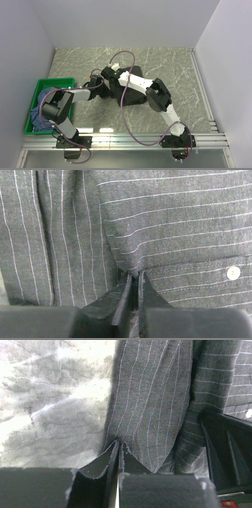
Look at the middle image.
The white button at (x=233, y=273) measures 11 millimeters across.
